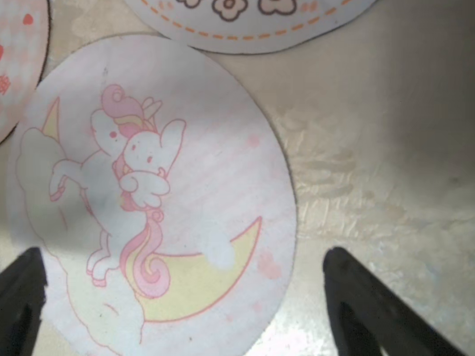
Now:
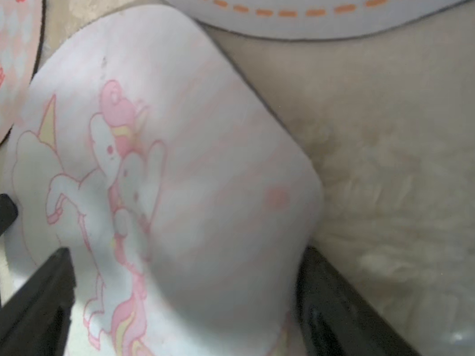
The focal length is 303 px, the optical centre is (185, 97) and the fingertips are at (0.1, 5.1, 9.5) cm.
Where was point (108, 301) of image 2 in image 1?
[115, 245]
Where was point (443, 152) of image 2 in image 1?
[318, 117]
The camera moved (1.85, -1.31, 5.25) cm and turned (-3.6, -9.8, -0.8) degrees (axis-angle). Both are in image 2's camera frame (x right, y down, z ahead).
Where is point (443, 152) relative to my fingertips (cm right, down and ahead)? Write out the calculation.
In image 1: (318, 117)
Lens distortion: small
Corrected for the turn = (318, 117) rotated by (3.6, 9.8, 0.8) degrees = (385, 101)
Parallax in x = 385 - 443 = -58 px
Pixels from centre = 385 - 185 = 200 px
Depth = (focal length * move right - pixels from centre * move ahead) / parallax = (303 * 1.85 - 200 * 5.25) / (-58) = (560.55 - 1050) / (-58) = -489.45 / (-58) = 8.4 cm
Right of the camera = (x - centre x) * depth / focal length = (443 - 185) * 8.4 / 303 = 7.2 cm
Down from the camera = (y - centre y) * depth / focal length = (152 - 97) * 8.4 / 303 = 1.5 cm
From the fingertips = (right, down, depth) - fingertips = (7.2, 1.5, 8.4) - (0.1, 5.1, 9.5) = (7.1, -3.6, -1.1) cm
Between the fingers? no
